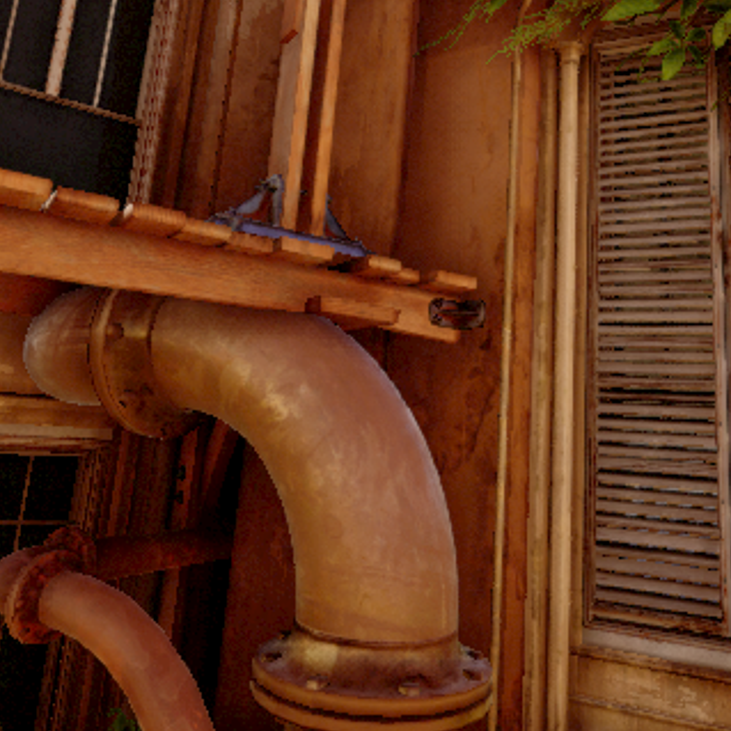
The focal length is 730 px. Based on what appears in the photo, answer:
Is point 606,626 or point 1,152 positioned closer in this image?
point 606,626

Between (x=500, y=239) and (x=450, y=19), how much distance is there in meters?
1.19

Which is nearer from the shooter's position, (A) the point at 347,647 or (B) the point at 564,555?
(A) the point at 347,647

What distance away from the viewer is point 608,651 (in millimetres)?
3036

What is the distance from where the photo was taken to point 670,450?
9.91 feet

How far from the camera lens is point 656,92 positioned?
3.32 metres

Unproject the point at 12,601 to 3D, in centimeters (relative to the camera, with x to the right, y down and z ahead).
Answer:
(-100, 65, 231)

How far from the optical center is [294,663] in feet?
7.57

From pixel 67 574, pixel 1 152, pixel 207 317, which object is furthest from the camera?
pixel 1 152

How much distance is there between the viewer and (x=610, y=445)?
314cm

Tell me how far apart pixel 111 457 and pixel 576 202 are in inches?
107

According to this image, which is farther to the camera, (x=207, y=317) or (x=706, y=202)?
(x=706, y=202)

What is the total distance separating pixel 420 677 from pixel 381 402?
0.80 metres

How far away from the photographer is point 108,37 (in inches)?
166

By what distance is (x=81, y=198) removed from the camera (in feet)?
6.99

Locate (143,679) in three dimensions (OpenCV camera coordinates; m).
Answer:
(-0.57, 0.80, 2.12)

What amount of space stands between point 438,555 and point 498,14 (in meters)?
2.47

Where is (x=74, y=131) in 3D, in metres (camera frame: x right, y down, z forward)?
(-1.65, -1.35, 4.14)

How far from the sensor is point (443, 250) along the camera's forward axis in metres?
3.29

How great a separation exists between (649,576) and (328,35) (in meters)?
2.59

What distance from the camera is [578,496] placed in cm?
314

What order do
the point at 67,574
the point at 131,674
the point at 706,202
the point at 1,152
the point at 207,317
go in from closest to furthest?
the point at 131,674, the point at 67,574, the point at 207,317, the point at 706,202, the point at 1,152

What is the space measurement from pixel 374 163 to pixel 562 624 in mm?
2079
